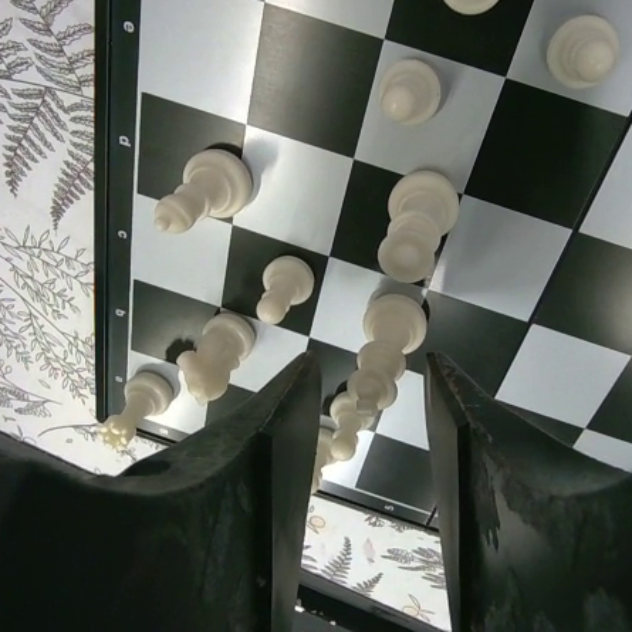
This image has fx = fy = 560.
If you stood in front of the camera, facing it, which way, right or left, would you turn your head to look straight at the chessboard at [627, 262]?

left

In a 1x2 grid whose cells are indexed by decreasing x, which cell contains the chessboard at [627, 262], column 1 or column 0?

column 0

